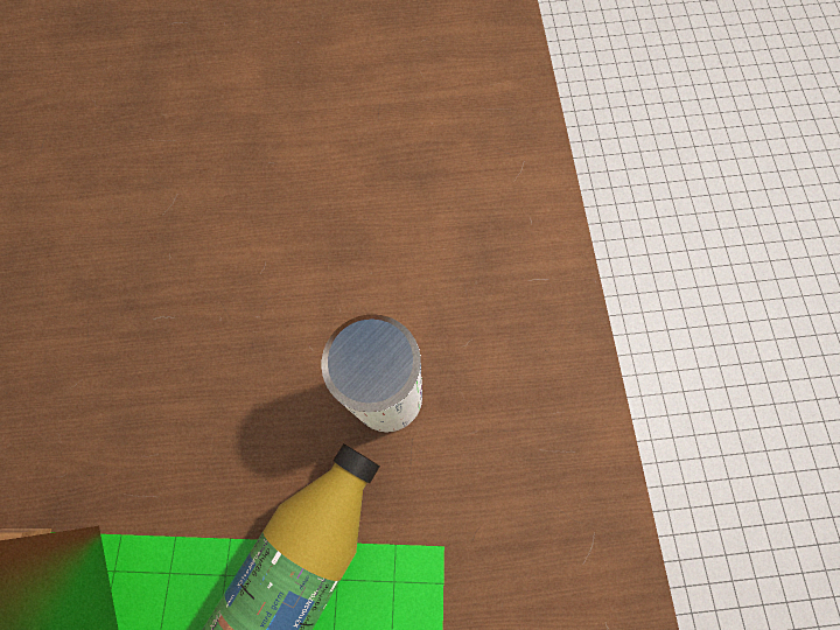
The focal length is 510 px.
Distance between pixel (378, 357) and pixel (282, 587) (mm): 155mm
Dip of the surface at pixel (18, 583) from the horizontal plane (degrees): 90°
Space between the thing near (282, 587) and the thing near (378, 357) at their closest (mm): 19mm
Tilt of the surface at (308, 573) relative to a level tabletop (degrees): 25°
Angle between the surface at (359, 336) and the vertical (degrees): 90°
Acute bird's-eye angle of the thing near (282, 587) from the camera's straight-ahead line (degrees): 32°
